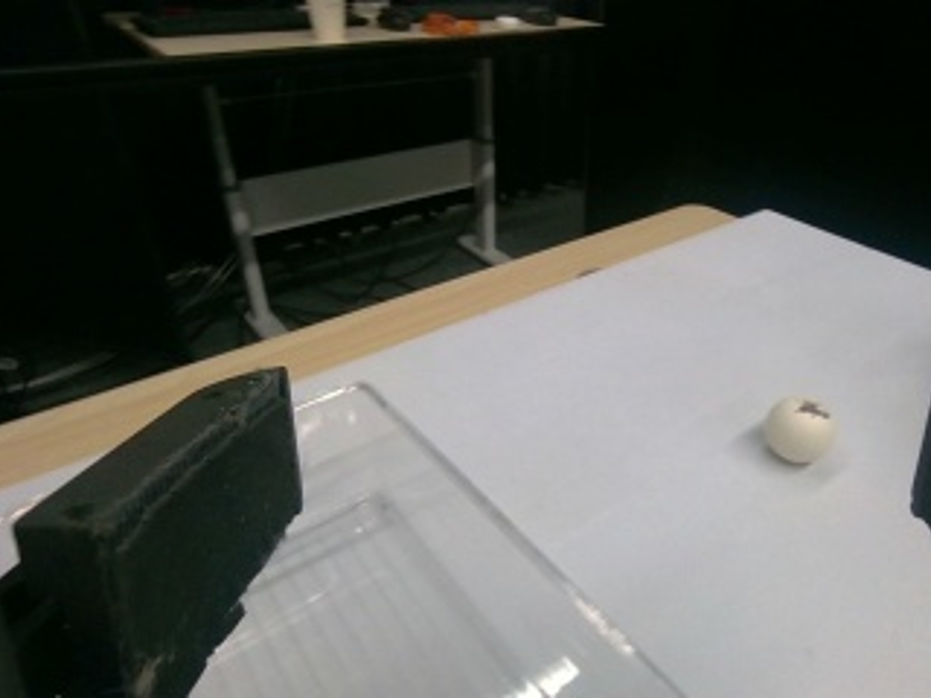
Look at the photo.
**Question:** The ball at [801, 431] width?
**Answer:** around 4.1 cm

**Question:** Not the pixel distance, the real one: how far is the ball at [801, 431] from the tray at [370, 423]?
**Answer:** around 24.1 cm

